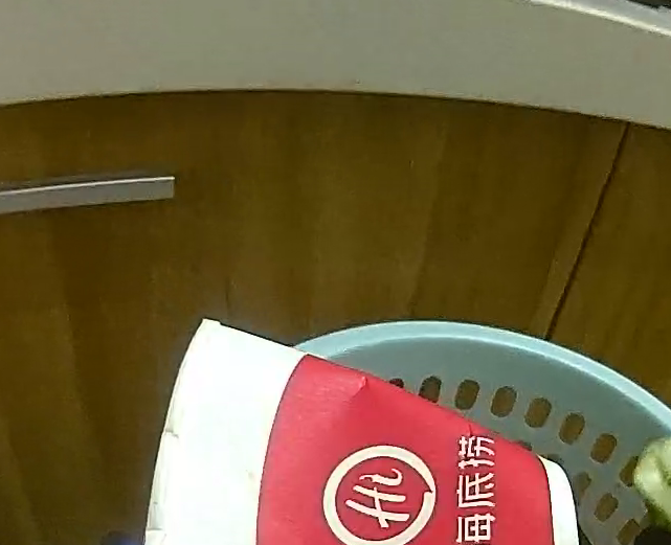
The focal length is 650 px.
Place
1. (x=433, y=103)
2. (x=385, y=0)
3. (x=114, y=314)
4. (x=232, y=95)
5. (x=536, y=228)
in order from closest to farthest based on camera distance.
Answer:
(x=385, y=0) < (x=232, y=95) < (x=433, y=103) < (x=114, y=314) < (x=536, y=228)

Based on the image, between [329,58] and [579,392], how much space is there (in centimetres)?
20.8

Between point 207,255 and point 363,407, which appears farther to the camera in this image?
point 207,255

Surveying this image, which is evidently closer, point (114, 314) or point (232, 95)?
point (232, 95)

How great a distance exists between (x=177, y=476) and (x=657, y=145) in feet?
1.043

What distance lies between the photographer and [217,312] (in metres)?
0.324

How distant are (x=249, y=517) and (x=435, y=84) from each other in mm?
207

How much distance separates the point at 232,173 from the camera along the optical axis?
0.280 metres

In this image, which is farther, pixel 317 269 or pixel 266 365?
pixel 317 269

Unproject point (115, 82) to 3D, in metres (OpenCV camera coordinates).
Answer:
(-0.083, -0.075, 0.230)

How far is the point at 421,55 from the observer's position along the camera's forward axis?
25.1 cm

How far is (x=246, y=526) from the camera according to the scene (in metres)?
0.101

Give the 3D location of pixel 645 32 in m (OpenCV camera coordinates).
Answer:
(0.142, -0.117, 0.262)

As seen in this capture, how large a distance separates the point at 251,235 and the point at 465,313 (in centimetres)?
13.7

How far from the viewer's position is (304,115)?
0.891 feet

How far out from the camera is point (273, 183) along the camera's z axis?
28.9 centimetres

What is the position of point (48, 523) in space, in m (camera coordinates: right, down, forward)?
(-0.203, 0.168, 0.392)

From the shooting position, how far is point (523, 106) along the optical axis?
0.959 feet

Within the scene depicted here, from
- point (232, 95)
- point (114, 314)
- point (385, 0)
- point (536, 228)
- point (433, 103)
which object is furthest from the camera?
point (536, 228)

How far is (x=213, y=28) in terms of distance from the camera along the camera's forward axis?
0.226m

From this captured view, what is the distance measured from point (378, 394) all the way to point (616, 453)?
0.250 meters

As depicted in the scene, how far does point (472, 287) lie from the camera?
0.356 metres

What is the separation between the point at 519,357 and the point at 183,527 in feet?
0.831
